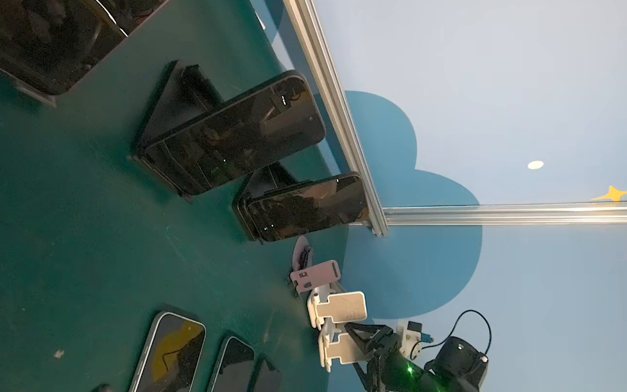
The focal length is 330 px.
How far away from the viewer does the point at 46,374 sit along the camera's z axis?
0.20 m

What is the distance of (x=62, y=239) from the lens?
0.21 meters

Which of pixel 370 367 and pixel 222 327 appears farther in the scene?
pixel 370 367

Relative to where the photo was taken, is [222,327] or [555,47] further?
[555,47]

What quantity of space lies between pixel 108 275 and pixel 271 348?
0.989ft

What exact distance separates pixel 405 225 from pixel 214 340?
2.023ft

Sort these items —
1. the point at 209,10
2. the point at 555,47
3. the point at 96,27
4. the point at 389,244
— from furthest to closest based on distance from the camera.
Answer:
the point at 389,244
the point at 555,47
the point at 209,10
the point at 96,27

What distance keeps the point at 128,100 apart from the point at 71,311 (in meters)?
0.16

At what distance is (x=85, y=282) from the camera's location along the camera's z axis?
0.746ft

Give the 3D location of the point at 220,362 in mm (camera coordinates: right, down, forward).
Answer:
(-109, 180, 369)

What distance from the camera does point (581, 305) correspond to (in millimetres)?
693

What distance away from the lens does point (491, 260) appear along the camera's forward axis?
2.551 ft

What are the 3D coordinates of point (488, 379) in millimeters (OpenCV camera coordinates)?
(337, 333, 671)

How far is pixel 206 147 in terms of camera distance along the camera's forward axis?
0.850 feet

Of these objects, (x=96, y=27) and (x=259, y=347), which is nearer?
(x=96, y=27)

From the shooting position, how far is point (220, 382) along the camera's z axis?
370 mm

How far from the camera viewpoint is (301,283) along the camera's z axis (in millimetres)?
564

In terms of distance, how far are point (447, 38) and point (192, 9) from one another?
335 mm

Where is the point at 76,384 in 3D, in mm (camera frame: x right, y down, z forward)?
(-172, 127, 220)

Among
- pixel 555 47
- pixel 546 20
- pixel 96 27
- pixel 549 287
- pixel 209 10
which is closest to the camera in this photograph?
pixel 96 27

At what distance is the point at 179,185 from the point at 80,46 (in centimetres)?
13.9

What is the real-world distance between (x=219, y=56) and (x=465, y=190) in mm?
598

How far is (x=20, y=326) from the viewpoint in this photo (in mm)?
188
